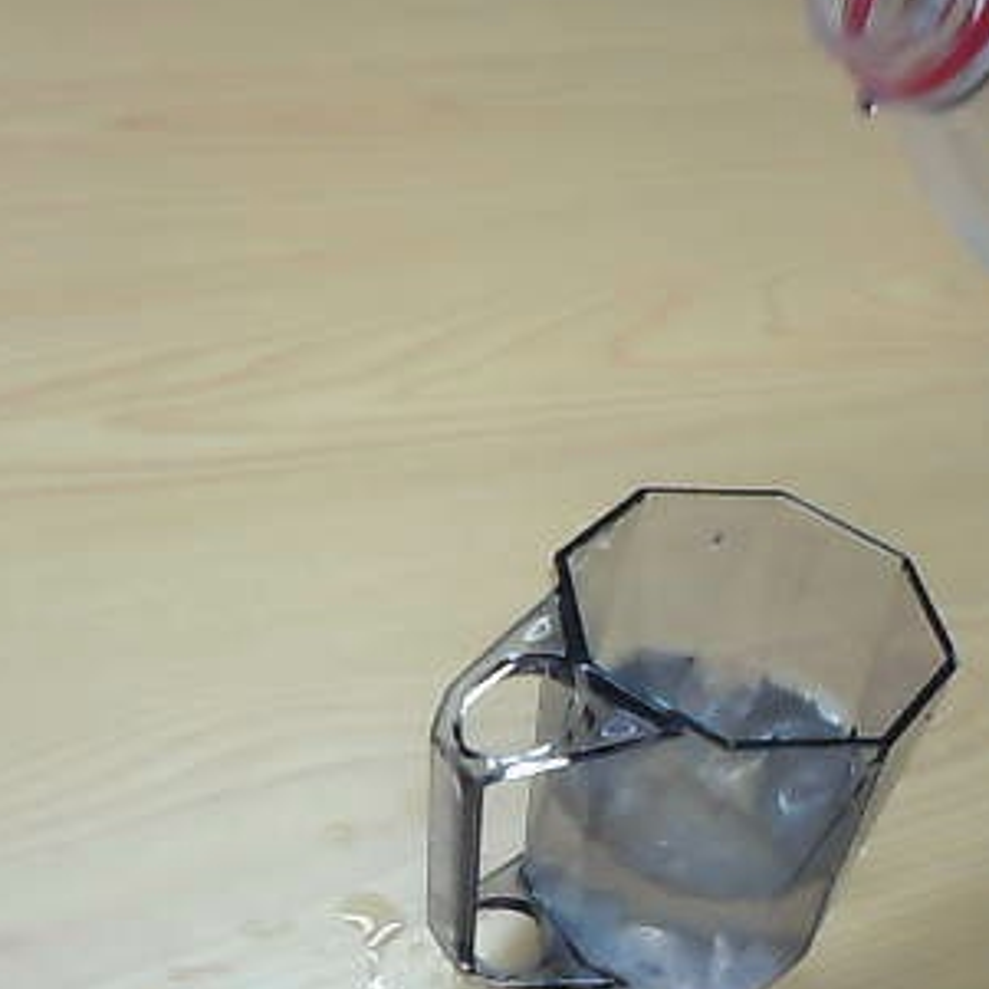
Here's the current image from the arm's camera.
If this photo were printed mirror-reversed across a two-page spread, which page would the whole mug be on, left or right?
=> left
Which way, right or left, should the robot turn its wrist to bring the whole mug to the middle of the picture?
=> right
